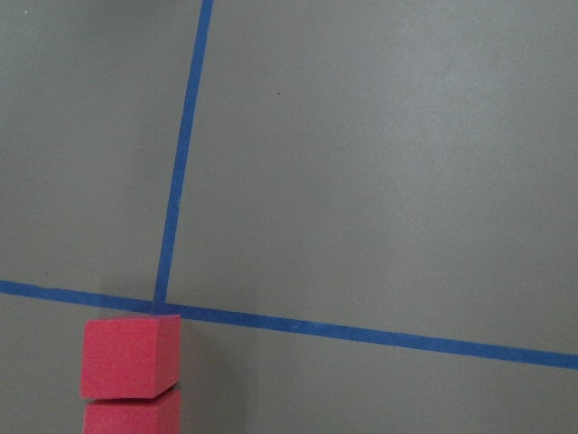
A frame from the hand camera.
Q: Can you tell how far the point at (234, 102) is from the camera? I need it in inches. Return JSON.
A: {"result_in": 14}
Q: Can you tell how far the point at (58, 214) is from the camera? I need it in inches. Return JSON.
A: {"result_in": 14}
Q: Can you tell how far the point at (260, 62) is from the camera? I need it in inches. Return JSON.
A: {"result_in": 14}
Q: Can you tell how far the point at (482, 140) is from the camera? I need it in inches. Return JSON.
A: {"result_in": 13}
